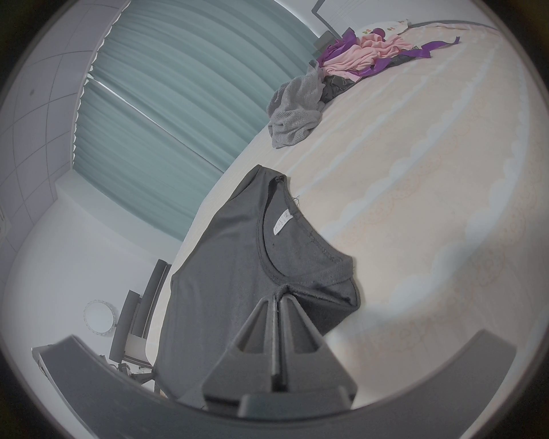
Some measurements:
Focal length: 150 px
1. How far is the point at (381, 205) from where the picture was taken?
~3.9 inches.
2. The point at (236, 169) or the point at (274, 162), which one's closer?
The point at (274, 162).
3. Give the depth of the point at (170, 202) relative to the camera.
~72.7 inches.
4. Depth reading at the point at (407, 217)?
~3.1 inches.
